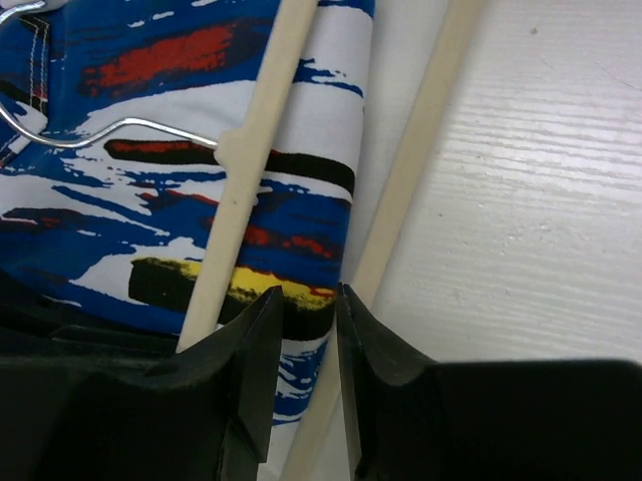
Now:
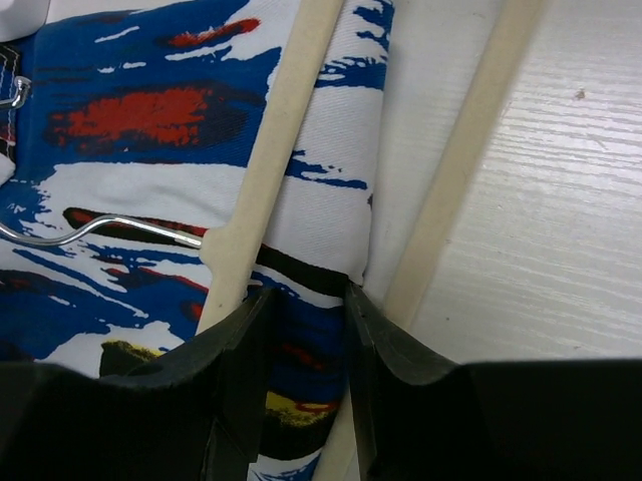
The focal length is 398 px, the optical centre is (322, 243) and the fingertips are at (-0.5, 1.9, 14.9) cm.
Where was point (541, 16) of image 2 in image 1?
out of view
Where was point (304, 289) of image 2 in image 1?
[312, 182]
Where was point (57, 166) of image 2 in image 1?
[91, 113]
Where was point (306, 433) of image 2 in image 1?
[319, 316]
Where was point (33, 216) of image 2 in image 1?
[74, 153]
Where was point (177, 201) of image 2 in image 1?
[201, 118]
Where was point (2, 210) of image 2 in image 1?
[41, 156]
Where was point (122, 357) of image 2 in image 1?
[152, 269]
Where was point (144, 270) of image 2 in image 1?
[170, 191]
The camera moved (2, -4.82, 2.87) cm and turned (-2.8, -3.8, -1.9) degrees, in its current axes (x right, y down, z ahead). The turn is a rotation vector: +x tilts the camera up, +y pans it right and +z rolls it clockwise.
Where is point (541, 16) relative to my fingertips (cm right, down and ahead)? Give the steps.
Same point in image 1: out of view, so can't triangulate
Depth by eye ≈ 13.7 cm
Right of the camera = (x − centre x) × depth ÷ focal length = (541 − 322) × 13.7 ÷ 398 = 7.5 cm
Down from the camera = (y − centre y) × depth ÷ focal length = (16 − 243) × 13.7 ÷ 398 = -7.8 cm
Offset = (right, down, depth) − fingertips = (7.5, -7.8, 13.7) − (-0.5, 1.9, 14.9) = (8.0, -9.7, -1.2) cm
Between the fingers? no
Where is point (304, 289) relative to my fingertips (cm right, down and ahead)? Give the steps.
Same point in image 1: (312, 182)
Lens distortion: small
Corrected for the turn = (312, 182) rotated by (2.8, 3.8, 1.9) degrees = (341, 162)
Disparity in y = 162 − 289 = -127 px
Pixels from centre = 162 − 243 = -81 px
Depth = (focal length × move down − pixels from centre × move ahead) ÷ disparity = (398 × (-4.82) − (-81) × 2.87) ÷ (-127) = (-1918.36 − (-232.47)) ÷ (-127) = -1685.89 ÷ (-127) = 13.3 cm
Right of the camera = (x − centre x) × depth ÷ focal length = (304 − 322) × 13.3 ÷ 398 = -0.6 cm
Down from the camera = (y − centre y) × depth ÷ focal length = (289 − 243) × 13.3 ÷ 398 = 1.5 cm
Offset = (right, down, depth) − fingertips = (-0.6, 1.5, 13.3) − (-0.5, 1.9, 14.9) = (-0.1, -0.4, -1.6) cm
Between the fingers? maybe
